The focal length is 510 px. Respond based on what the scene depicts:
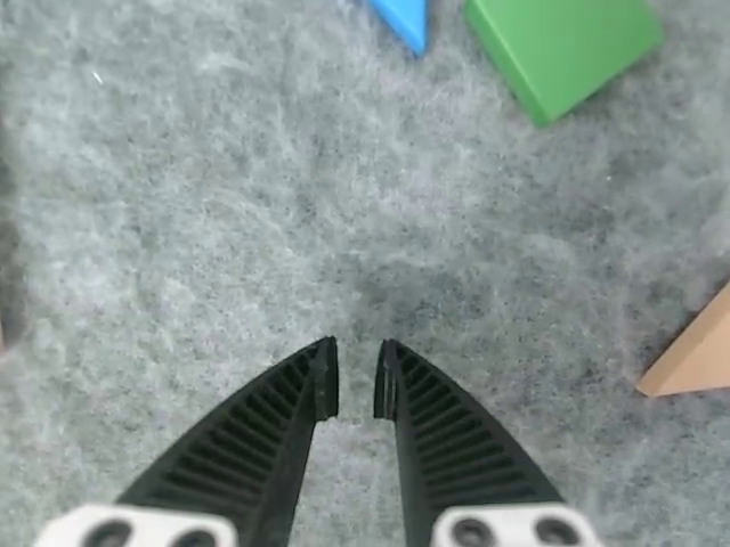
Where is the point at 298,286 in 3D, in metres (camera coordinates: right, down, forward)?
(-0.020, 0.003, 0.134)

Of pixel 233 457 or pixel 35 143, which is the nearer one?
pixel 233 457

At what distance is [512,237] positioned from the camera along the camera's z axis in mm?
136

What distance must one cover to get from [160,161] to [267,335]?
0.169 ft

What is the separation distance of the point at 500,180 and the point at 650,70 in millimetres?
47

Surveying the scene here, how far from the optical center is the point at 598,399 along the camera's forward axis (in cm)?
14.5

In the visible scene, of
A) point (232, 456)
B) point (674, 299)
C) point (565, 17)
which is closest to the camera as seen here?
point (232, 456)

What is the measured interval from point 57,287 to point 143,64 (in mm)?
60

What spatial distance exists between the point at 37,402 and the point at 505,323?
125 mm

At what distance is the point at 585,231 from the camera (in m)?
0.137

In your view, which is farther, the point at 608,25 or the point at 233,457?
the point at 608,25

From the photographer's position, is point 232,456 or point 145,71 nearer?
point 232,456

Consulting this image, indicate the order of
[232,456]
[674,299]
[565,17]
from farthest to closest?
[674,299], [565,17], [232,456]

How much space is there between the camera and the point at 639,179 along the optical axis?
0.445ft

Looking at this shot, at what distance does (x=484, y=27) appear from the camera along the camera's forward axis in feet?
0.400

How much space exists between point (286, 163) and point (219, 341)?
0.050m

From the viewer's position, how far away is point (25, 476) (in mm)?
136

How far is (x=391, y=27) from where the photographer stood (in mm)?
126

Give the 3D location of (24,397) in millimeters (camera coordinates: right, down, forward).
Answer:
(-91, 32, 133)

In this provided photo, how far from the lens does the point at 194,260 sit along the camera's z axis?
5.19 inches

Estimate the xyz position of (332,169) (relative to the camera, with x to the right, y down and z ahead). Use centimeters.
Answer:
(-1.1, -2.7, 13.1)

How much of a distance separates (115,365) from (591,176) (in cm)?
13.4

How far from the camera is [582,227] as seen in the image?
0.137 metres
